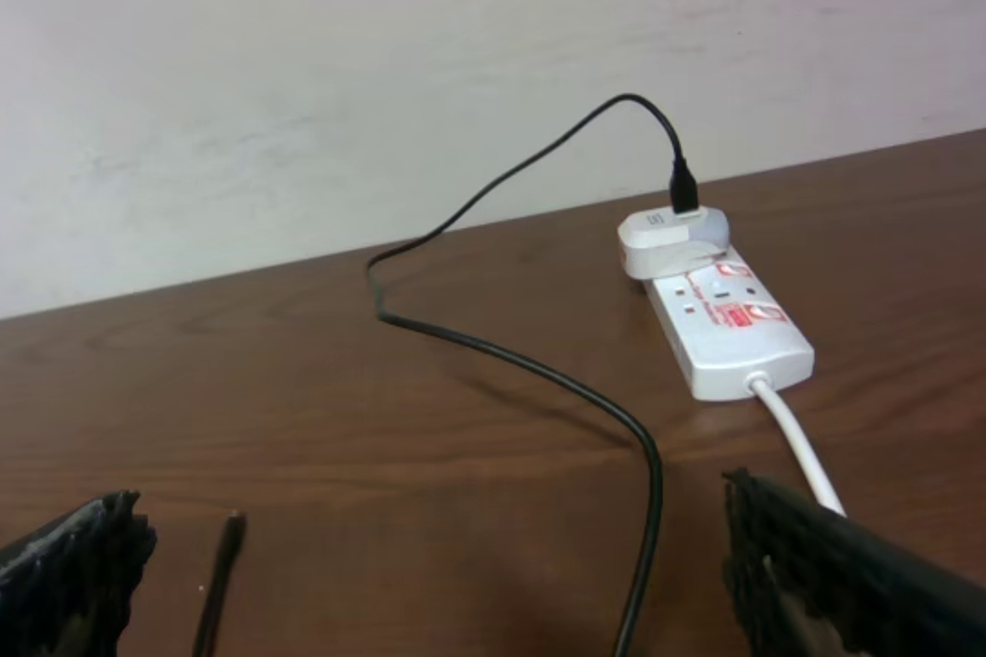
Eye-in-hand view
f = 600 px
The gripper must shift which way to line up with the socket, left or right?

Right.

What's the range from the camera to the socket?

33.7 cm.

